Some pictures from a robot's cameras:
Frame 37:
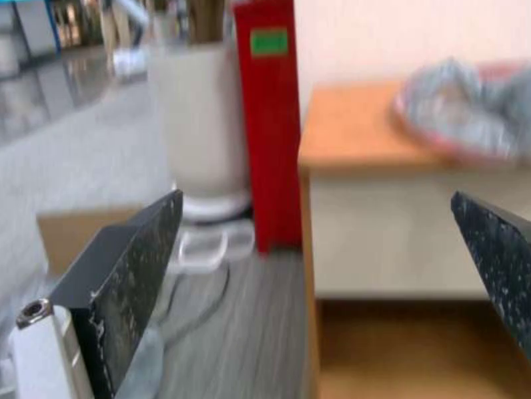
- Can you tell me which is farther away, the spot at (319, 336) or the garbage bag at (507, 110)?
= spot at (319, 336)
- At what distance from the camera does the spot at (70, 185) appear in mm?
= 1677
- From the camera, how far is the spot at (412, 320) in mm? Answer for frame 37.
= 686
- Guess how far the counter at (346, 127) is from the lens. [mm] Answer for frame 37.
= 466
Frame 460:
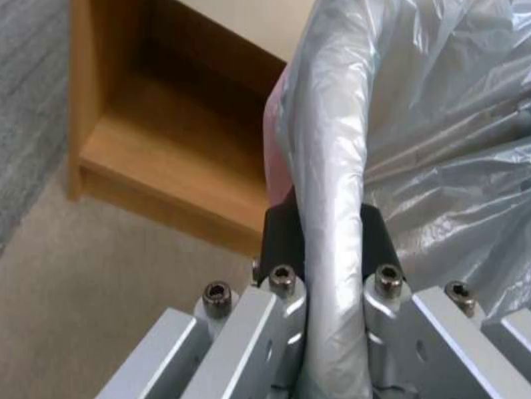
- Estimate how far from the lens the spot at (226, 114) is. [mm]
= 618
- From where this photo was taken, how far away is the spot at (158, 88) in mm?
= 577
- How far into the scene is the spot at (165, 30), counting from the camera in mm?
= 653
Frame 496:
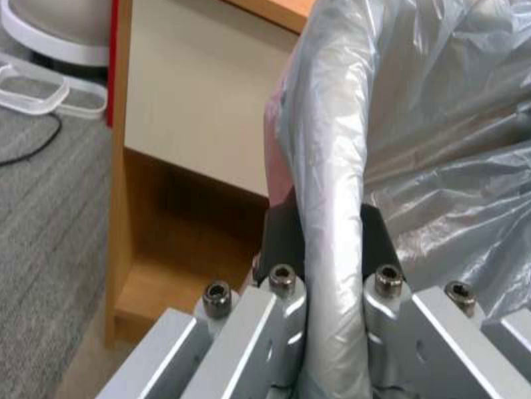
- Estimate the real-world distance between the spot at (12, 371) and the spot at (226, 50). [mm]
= 436
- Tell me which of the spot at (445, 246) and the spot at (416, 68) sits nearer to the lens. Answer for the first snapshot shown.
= spot at (445, 246)
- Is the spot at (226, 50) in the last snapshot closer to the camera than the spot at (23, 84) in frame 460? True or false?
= true
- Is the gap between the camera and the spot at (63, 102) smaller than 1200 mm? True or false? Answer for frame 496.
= true
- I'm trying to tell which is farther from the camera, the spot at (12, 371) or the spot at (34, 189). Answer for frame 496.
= spot at (34, 189)
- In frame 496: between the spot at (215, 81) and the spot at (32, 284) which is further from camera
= spot at (32, 284)
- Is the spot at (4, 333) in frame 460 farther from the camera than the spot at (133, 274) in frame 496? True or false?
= false
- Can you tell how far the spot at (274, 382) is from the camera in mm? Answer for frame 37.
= 710
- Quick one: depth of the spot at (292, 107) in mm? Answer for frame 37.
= 882
